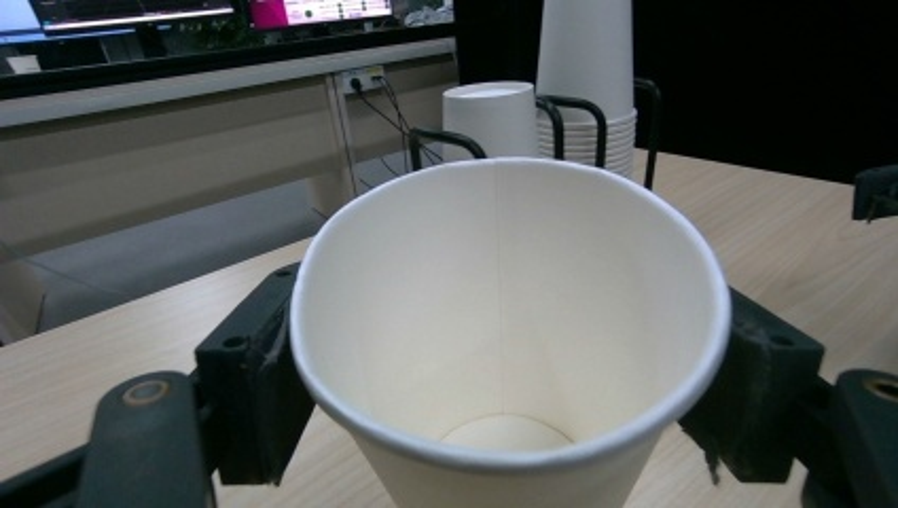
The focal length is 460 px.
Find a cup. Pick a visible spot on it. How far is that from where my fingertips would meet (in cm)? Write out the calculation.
Where the fingertips would meet: pixel (488, 285), depth ≈ 11.4 cm
Cup: pixel (509, 339), depth ≈ 12.2 cm
Ahead = object depth − fingertip depth = 12.2 − 11.4 = 0.8 cm
Right of the fingertips ≈ 0.6 cm
Down from the fingertips ≈ 1.5 cm
Straight-line distance = √(ahead² + right² + down²) = √(0.8² + 0.6² + 1.5²) = 1.8 cm
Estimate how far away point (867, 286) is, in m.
0.30
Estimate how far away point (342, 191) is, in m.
1.87
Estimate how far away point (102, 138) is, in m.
1.30
